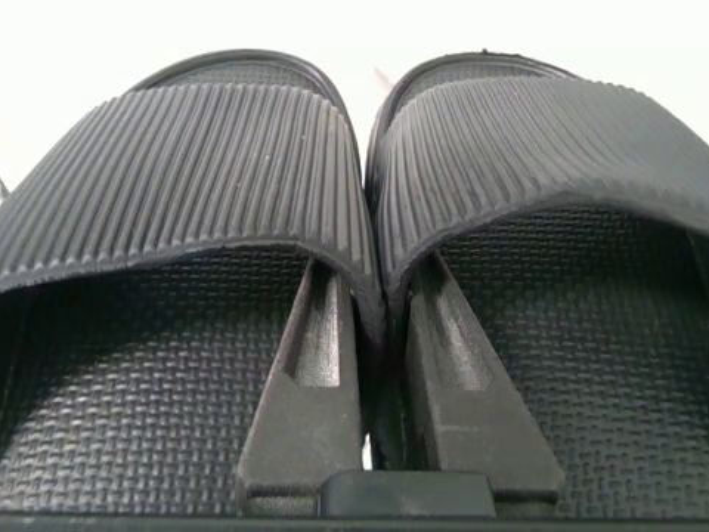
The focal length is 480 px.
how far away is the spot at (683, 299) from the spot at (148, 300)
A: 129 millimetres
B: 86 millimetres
A
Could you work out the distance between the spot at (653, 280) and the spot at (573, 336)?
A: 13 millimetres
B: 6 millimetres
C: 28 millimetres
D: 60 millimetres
C
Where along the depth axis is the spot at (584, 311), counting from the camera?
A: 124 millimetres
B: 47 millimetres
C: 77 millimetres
A
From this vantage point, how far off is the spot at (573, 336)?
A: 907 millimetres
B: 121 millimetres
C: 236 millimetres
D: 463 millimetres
B
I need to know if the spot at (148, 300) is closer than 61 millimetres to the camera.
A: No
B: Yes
A
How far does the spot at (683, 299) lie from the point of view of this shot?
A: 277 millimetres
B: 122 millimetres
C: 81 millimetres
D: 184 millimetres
B
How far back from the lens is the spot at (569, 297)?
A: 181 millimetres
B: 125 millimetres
B
